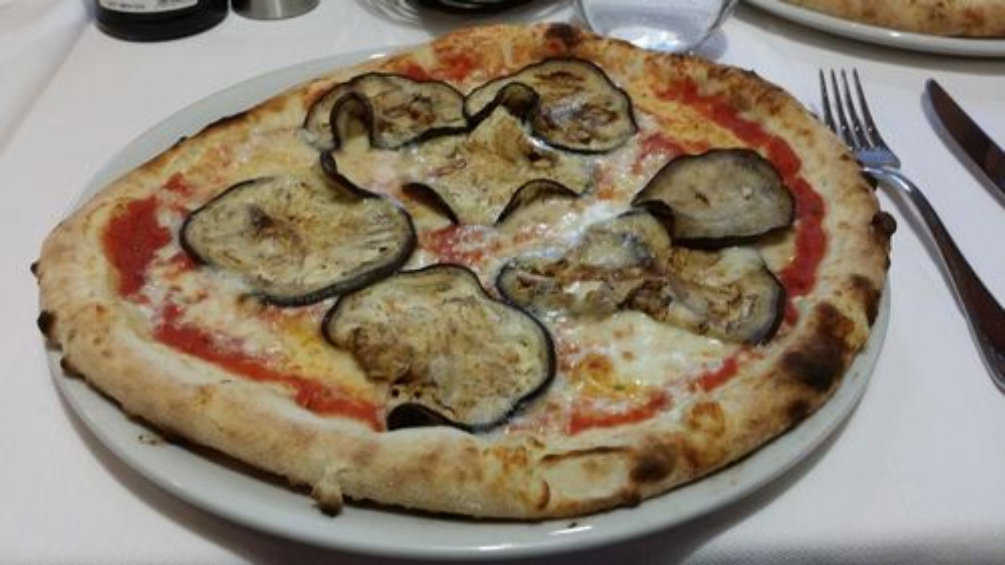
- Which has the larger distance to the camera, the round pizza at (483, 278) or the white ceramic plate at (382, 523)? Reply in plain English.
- Of the round pizza at (483, 278) and the white ceramic plate at (382, 523), the one with the larger depth is the round pizza.
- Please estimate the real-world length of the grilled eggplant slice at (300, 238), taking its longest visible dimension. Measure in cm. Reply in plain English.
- Physically, the grilled eggplant slice at (300, 238) is about 9 cm in length.
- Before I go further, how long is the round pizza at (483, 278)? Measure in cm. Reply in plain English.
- The length of the round pizza at (483, 278) is about 31 cm.
